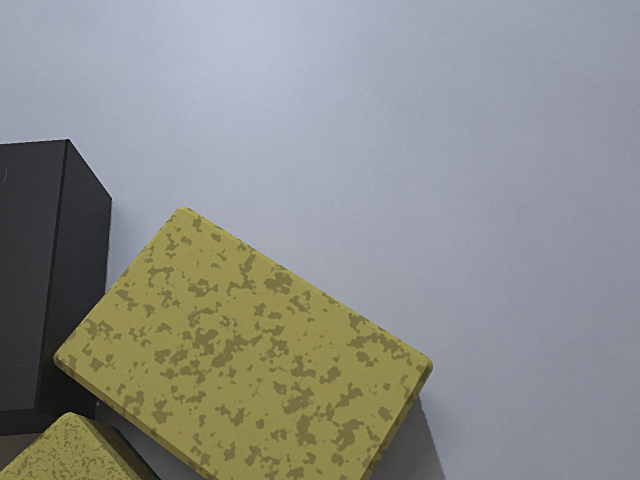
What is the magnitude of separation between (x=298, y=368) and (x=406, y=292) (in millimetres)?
65

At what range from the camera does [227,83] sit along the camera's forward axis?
26.1cm

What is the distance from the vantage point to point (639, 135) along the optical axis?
0.807 ft

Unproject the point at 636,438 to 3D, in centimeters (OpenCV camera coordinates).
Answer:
(10.6, 6.6, 19.8)

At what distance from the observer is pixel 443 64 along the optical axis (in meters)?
0.263

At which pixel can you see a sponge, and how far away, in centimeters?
[242, 362], 17.1 centimeters

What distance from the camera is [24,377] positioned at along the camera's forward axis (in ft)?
0.545

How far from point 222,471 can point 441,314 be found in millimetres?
97

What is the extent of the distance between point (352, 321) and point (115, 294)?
73mm

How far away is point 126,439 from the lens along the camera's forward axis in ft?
0.654

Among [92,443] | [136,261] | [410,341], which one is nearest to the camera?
[92,443]

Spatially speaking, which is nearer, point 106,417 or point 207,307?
point 207,307

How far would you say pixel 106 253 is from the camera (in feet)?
0.743

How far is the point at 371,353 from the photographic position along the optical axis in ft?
0.563

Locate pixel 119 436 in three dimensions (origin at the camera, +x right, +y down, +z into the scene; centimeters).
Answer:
(-6.6, 6.5, 19.6)

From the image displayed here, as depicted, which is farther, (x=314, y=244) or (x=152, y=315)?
(x=314, y=244)

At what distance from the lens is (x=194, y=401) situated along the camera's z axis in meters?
0.167

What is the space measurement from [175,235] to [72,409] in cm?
6.3
